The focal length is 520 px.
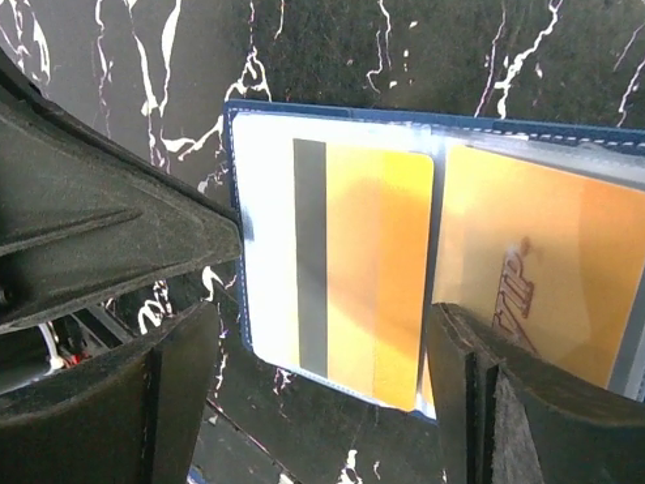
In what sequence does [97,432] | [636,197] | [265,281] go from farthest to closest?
[265,281], [636,197], [97,432]

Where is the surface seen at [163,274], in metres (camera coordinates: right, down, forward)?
(-0.052, 0.011, 0.173)

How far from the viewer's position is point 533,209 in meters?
0.121

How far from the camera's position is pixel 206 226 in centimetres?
17.3

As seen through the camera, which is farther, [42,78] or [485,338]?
[42,78]

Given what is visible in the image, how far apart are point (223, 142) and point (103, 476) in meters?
0.143

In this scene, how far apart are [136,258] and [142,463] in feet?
0.294

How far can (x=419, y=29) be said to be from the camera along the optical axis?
13.7 centimetres

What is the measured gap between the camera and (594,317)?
4.62 inches

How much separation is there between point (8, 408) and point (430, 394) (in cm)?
12.2

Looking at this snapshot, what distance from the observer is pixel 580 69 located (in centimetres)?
11.6

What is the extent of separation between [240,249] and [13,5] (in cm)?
19.7

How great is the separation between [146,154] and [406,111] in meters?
0.136

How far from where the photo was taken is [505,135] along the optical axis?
0.413ft

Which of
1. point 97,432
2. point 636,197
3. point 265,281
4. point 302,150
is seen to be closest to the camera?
point 97,432

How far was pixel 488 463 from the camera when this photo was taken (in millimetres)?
91

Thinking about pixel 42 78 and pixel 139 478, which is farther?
pixel 42 78

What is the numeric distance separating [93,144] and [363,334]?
10.5 centimetres

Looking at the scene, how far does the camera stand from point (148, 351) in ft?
0.333

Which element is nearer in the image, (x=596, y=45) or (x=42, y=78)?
(x=596, y=45)

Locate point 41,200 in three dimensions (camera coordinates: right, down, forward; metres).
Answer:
(-0.083, -0.012, 0.156)

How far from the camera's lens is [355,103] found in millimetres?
157

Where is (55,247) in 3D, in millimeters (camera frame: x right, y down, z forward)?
(-82, 2, 161)
